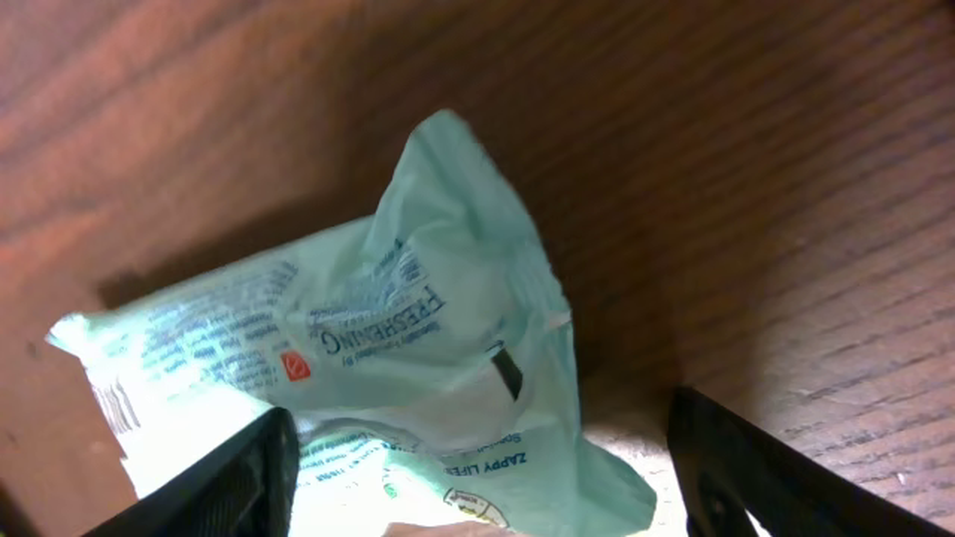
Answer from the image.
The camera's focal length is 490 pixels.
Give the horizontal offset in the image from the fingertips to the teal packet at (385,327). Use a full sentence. The lateral move that lines the hand up with the teal packet at (385,327) is 1.5 centimeters left.
